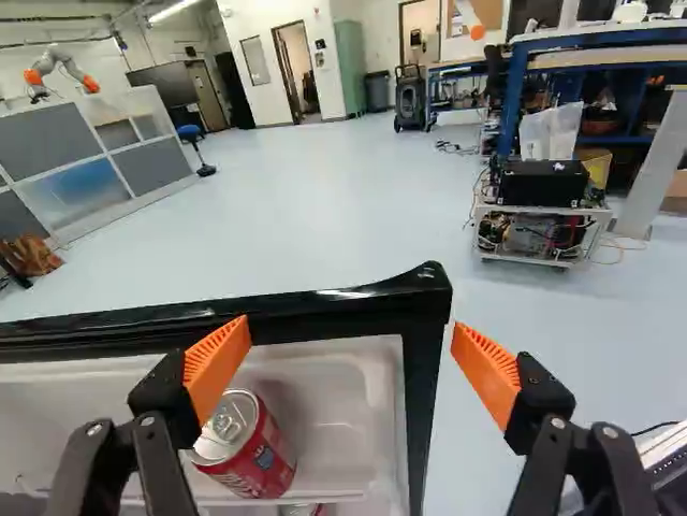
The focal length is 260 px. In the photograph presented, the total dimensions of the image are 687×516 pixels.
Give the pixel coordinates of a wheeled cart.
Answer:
(539, 221)

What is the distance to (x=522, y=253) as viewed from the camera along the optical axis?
1.334m

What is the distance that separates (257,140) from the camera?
6165 mm

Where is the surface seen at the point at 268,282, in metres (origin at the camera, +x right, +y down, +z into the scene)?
(-0.531, 0.078, 1.581)

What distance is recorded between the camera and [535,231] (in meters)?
1.243

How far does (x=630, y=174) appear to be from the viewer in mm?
1858

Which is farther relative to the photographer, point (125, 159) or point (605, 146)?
point (125, 159)

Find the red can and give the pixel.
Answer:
(249, 452)

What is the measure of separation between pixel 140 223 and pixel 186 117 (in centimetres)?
668.4

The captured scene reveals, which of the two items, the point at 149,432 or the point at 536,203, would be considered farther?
the point at 536,203

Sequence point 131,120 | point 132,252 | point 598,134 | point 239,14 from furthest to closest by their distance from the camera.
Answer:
point 239,14, point 131,120, point 132,252, point 598,134

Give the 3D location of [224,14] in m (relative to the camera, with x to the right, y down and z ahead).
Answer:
(-3.268, -6.406, 6.204)

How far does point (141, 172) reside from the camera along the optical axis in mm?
3084

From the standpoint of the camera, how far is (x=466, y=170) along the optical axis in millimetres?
2700

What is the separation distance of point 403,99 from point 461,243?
380.7cm

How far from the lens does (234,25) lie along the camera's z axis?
247.32 inches

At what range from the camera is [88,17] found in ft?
18.002

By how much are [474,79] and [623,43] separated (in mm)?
3327

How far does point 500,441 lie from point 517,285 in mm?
777
